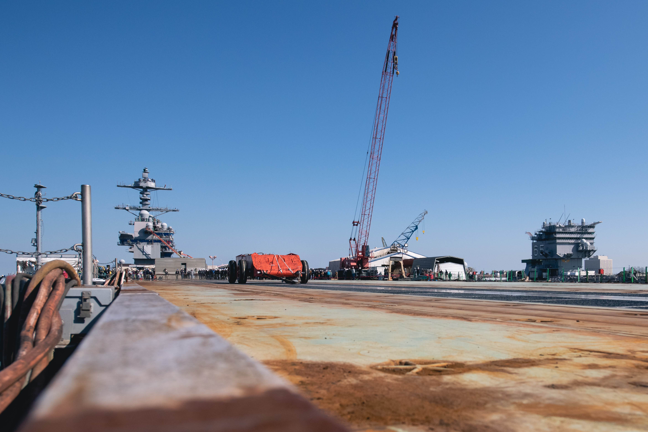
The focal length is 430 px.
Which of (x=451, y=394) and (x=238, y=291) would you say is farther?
(x=238, y=291)

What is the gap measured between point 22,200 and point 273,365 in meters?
13.6

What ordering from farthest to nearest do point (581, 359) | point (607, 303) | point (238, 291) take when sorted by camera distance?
point (238, 291), point (607, 303), point (581, 359)

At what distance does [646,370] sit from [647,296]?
14198 mm

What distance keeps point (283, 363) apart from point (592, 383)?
7.70 feet

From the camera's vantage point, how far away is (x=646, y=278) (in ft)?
115

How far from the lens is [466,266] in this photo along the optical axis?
59125mm

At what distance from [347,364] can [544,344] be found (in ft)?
7.94

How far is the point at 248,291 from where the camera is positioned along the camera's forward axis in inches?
685

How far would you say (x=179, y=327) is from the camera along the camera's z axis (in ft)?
5.72

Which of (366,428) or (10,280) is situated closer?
(366,428)

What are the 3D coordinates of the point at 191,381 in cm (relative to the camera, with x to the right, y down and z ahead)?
(-29, 36, 92)

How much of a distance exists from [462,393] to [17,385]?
2833 millimetres

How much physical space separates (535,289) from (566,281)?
25408 mm

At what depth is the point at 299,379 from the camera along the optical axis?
3123 mm

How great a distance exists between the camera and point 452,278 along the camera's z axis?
53.8m

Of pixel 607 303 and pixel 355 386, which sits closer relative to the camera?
pixel 355 386

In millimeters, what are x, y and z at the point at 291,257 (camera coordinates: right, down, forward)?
(-2388, 3037, 31500)

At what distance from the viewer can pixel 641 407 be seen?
2541 millimetres

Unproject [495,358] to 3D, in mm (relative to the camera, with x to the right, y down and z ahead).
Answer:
(1569, 1305, 3891)

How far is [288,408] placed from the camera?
2.42 ft

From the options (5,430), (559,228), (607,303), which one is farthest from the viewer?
(559,228)

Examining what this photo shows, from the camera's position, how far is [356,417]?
2.35 metres
